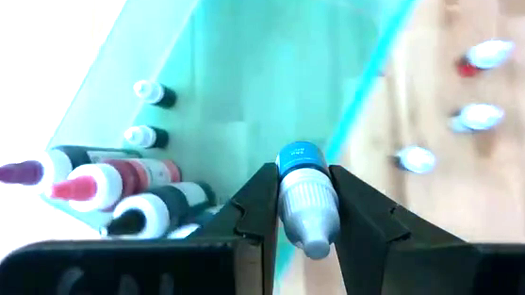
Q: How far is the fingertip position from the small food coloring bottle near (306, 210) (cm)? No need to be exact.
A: 3
